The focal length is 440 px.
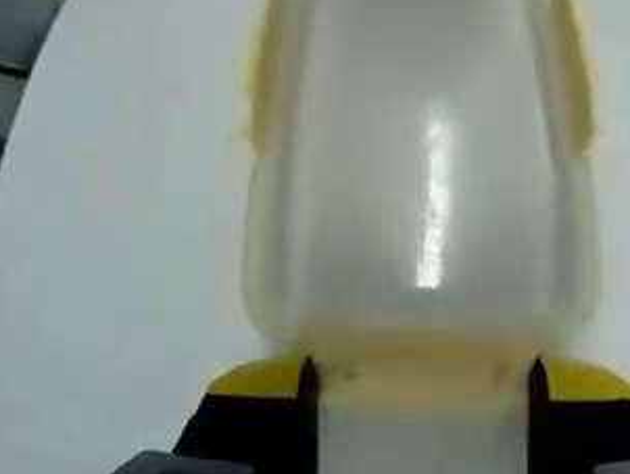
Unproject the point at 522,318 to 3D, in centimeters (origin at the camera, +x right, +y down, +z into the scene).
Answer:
(5.9, 2.6, 11.8)

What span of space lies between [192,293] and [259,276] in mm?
27

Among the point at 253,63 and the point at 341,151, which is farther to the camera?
the point at 253,63

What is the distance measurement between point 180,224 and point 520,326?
12.2 cm

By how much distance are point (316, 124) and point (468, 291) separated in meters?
0.07

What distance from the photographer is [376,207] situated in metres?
0.13

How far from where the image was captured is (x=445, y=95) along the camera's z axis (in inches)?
5.40

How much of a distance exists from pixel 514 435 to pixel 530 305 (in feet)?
0.14

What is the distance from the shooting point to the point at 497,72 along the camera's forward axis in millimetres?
133

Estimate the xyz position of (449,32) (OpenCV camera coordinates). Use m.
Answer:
(0.048, -0.075, 0.144)

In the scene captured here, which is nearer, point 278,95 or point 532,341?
point 532,341

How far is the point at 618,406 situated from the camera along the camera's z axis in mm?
70

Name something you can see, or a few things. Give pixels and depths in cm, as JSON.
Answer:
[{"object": "container", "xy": [420, 138], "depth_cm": 13.4}]

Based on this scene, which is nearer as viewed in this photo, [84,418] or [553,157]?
[553,157]

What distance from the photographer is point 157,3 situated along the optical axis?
186 mm

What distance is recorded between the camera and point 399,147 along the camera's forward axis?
135 millimetres

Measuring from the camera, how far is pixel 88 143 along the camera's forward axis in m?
0.18

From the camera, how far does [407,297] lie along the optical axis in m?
0.13
